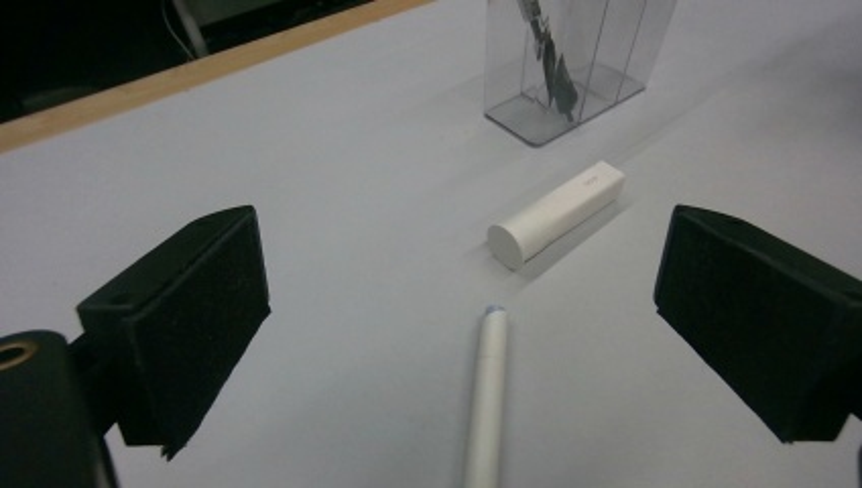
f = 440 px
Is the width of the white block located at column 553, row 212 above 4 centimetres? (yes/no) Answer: No.
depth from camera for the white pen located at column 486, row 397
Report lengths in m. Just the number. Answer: 0.187
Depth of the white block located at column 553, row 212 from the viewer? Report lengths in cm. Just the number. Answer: 24.1
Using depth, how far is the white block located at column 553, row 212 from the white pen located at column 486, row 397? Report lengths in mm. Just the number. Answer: 107
